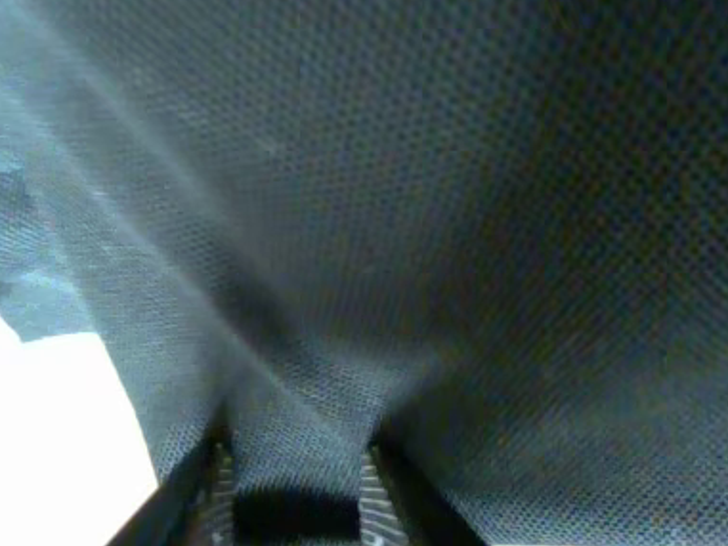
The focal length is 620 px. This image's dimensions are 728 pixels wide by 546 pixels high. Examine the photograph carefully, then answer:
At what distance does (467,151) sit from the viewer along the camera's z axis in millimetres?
76

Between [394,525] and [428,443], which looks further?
[428,443]

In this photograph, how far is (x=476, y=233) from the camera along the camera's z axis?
0.270 feet

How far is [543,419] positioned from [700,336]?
0.078 feet

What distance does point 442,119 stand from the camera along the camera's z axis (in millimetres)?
74

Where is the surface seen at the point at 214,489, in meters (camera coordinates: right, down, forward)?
(-0.020, 0.029, 0.083)

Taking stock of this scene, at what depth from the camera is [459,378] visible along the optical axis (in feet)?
0.310

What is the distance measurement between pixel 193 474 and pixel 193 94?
0.048 metres

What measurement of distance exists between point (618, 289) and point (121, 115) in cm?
7.0

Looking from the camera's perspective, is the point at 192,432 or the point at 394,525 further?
the point at 192,432

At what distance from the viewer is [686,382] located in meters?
0.088

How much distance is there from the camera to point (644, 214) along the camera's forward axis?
0.260ft

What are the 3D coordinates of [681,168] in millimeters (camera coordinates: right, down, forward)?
(37, -12, 76)

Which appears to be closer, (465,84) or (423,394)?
(465,84)

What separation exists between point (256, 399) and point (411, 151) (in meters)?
0.051

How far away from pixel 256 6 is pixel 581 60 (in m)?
0.037

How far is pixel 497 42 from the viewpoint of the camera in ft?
0.225

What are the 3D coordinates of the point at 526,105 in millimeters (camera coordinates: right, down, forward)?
(18, -19, 73)

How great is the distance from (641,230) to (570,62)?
0.077 feet

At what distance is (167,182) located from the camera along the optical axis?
0.283 ft

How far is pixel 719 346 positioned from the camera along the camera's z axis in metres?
0.085
